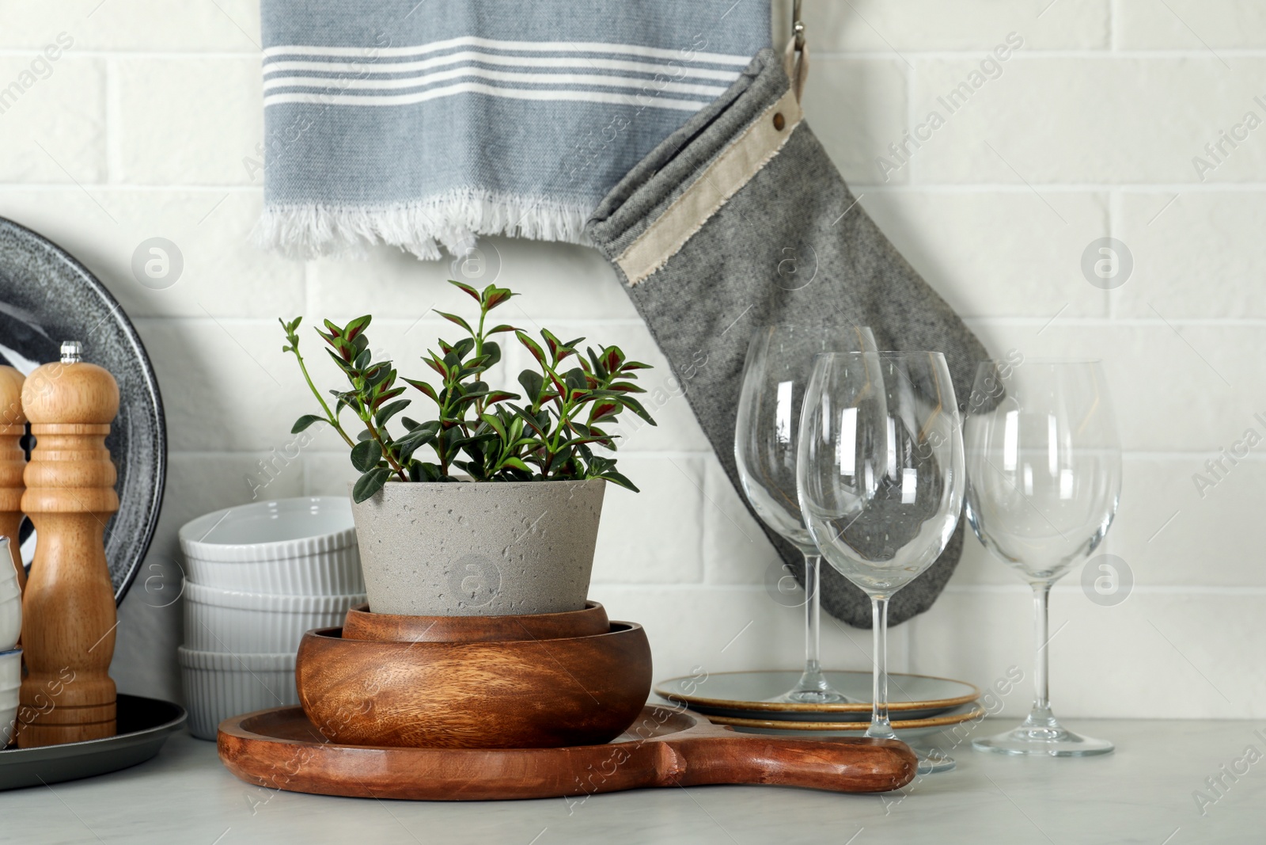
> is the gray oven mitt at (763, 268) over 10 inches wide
no
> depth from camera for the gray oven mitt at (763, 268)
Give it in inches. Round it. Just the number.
40
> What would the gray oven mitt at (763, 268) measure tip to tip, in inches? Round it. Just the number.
13
